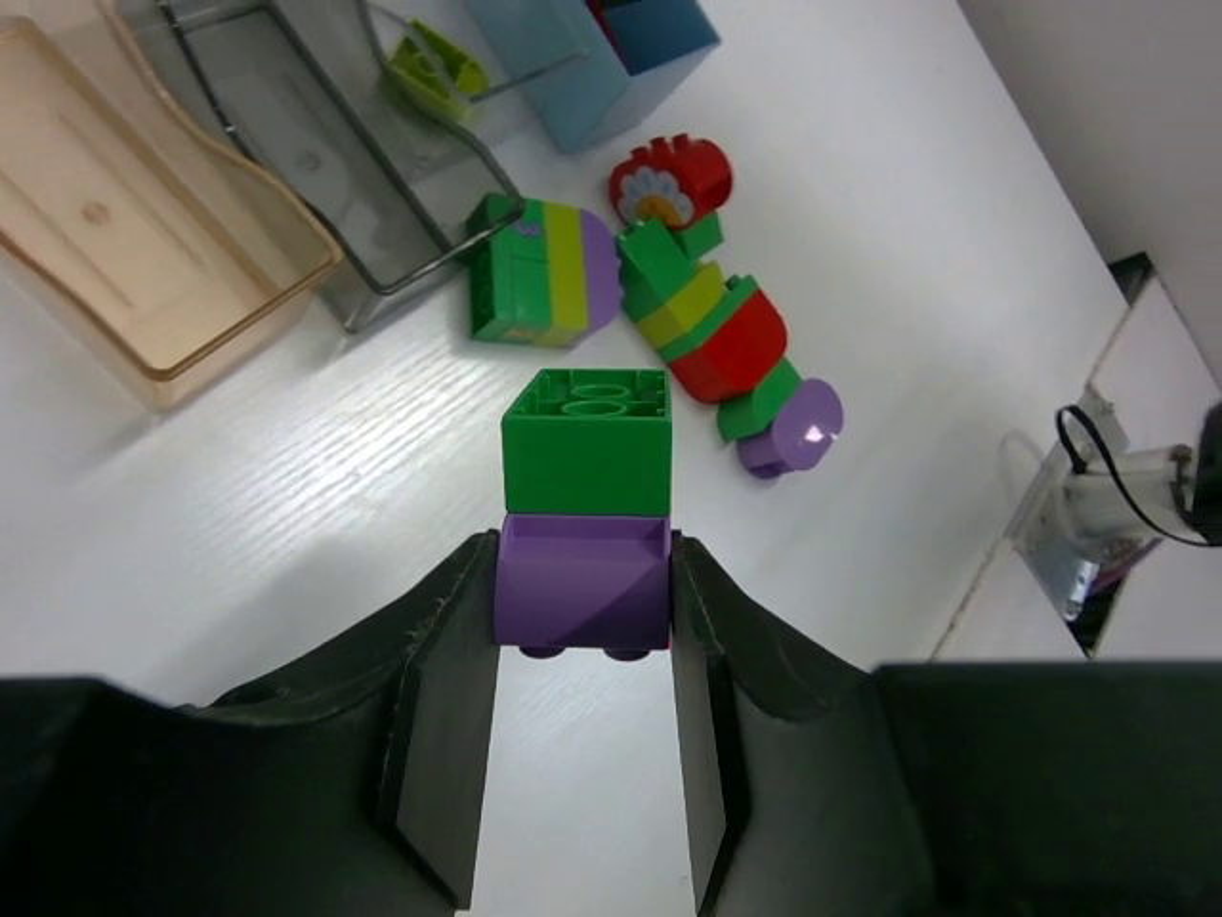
What horizontal direction, left or right, takes the small purple plastic brick at pixel <808, 425> to the light blue bin at pixel <587, 100> in this picture? left
Is the small purple plastic brick at pixel <808, 425> too wide to fit between gripper fingers opened all the way to 2 in? Yes or no? no
In the image, should the light blue bin at pixel <587, 100> move up or down to reach the small purple plastic brick at pixel <808, 425>? down
To drag the light blue bin at pixel <587, 100> across to the green brick at pixel <587, 430>, does it go up or down in the image? down
one word, left or right: which side of the green brick at pixel <587, 430> is the small purple plastic brick at pixel <808, 425> on in the picture? right
If the gripper picked up the green brick at pixel <587, 430>, would it bring it closer to the camera or farther from the camera to place it at the light blue bin at pixel <587, 100>? farther
Camera-relative depth: does the small purple plastic brick at pixel <808, 425> move closer or farther to get to the green brick at pixel <587, 430>? closer
